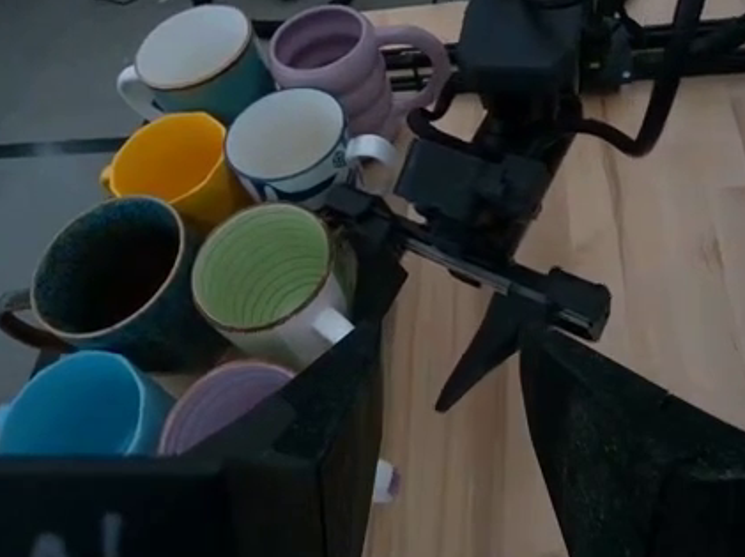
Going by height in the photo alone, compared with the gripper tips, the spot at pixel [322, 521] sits lower.
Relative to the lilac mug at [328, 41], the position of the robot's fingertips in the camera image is lower.
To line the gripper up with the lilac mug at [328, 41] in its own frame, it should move 7.5 centimeters to the left and 5.8 centimeters up.
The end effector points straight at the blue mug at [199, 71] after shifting 16.1 centimeters to the left and 3.8 centimeters up.
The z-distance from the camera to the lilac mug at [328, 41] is 45.0 centimeters.
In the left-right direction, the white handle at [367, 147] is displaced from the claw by 3.8 centimeters to the left.
